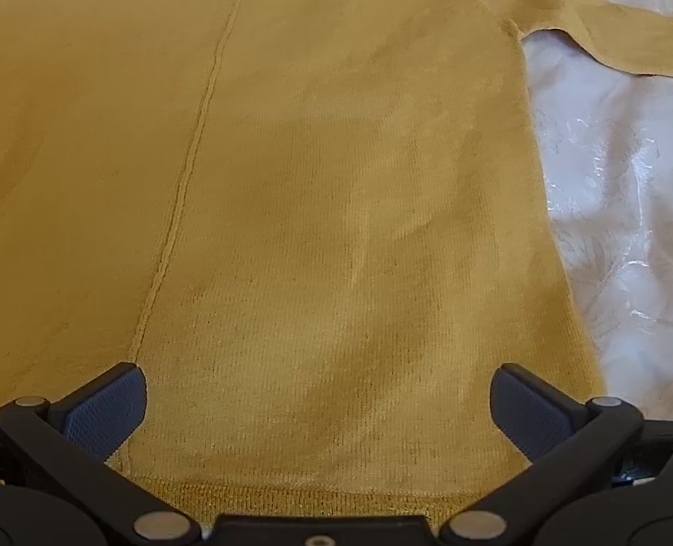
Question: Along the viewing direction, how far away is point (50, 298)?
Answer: 21.4 centimetres

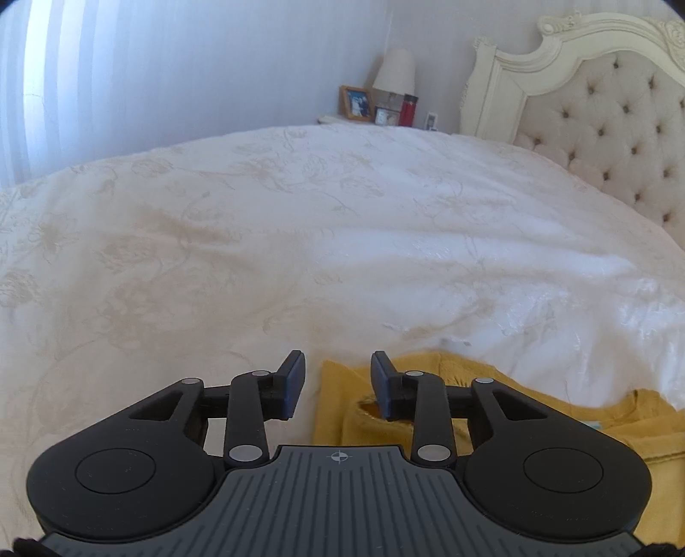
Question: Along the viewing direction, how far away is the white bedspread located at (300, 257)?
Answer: 26.6 centimetres

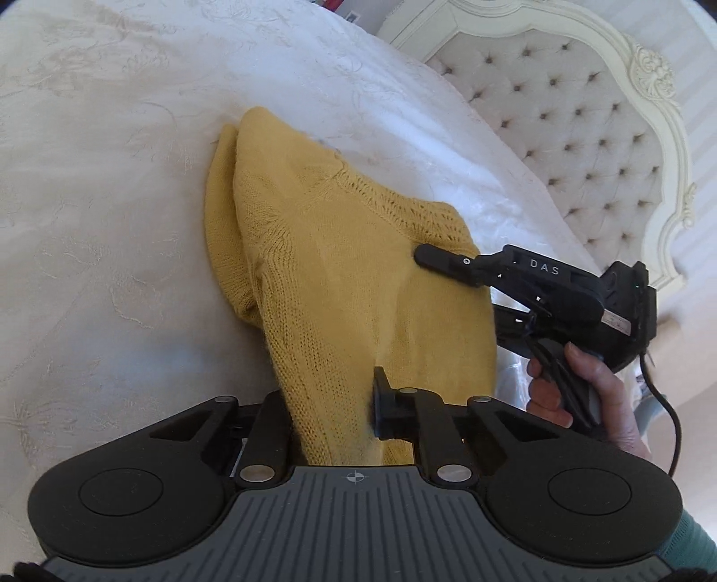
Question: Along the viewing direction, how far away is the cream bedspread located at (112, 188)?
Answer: 12.4 centimetres

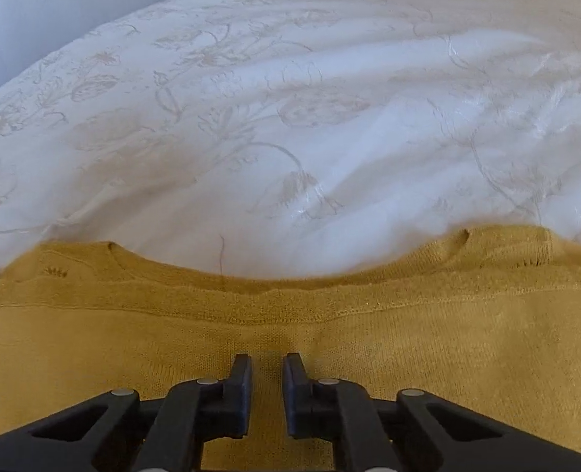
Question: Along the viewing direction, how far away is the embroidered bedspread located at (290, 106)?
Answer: 27.2 centimetres

